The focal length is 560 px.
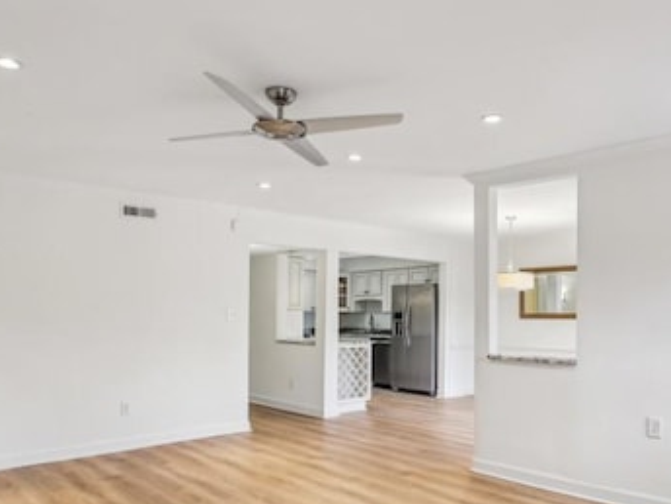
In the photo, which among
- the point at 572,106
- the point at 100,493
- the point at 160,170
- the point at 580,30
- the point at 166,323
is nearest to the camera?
the point at 580,30

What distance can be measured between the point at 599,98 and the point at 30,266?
182 inches

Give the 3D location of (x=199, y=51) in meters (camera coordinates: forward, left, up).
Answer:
(2.72, 0.58, 0.87)

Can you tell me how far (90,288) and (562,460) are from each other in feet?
14.1

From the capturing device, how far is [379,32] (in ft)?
8.01

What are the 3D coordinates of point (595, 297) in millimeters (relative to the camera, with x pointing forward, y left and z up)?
(3729, -1839, -320)

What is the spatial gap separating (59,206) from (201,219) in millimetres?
1277

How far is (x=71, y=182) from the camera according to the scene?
5.37 m

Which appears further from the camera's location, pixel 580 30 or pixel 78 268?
pixel 78 268

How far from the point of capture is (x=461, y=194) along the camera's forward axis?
213 inches

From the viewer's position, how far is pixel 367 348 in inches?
303

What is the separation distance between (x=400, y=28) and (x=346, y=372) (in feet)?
18.7

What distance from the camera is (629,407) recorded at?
136 inches

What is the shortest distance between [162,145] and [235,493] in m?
2.50

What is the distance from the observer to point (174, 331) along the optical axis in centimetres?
581

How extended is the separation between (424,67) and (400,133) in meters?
0.96

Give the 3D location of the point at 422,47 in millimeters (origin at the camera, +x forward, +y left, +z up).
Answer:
(2551, -397, 883)

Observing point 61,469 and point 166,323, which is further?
point 166,323

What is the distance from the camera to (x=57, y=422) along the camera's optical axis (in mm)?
5132

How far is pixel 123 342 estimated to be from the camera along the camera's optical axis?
18.1 feet

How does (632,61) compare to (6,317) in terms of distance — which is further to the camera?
(6,317)

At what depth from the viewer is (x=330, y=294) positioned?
7.09 metres

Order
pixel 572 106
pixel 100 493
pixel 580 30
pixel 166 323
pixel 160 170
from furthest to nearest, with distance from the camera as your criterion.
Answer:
1. pixel 166 323
2. pixel 160 170
3. pixel 100 493
4. pixel 572 106
5. pixel 580 30
